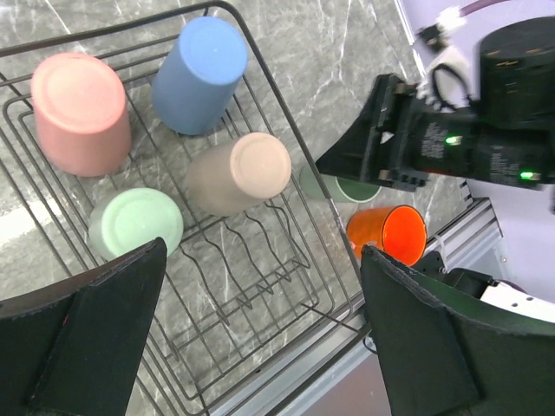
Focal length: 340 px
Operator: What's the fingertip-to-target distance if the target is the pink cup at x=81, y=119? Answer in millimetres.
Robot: Approximately 186 millimetres.
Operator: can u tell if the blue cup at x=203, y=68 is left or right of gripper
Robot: It's left for the blue cup at x=203, y=68.
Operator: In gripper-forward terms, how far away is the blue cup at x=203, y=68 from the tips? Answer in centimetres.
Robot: 19.2 centimetres from the fingertips.
